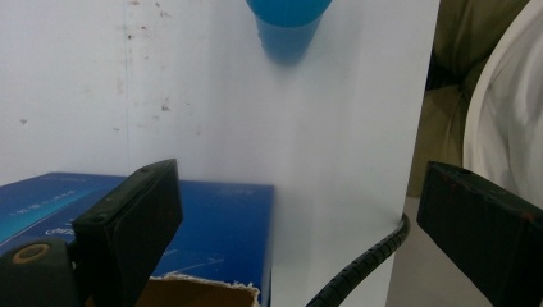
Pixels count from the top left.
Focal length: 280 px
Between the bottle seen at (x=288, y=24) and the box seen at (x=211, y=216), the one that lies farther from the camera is the box.
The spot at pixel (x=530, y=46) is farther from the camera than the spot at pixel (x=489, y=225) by 0.235 metres.
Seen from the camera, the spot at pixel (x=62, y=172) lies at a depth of 0.297 metres.
